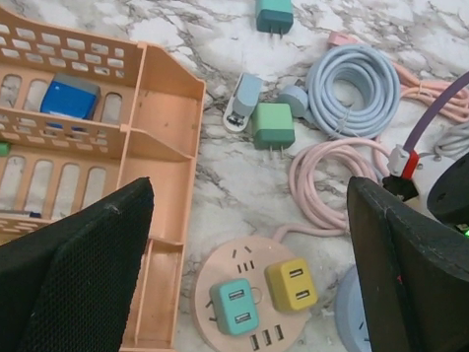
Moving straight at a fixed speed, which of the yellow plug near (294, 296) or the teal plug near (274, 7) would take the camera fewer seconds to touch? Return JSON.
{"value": "the yellow plug"}

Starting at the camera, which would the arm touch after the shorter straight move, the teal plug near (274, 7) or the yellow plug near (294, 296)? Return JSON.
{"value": "the yellow plug"}

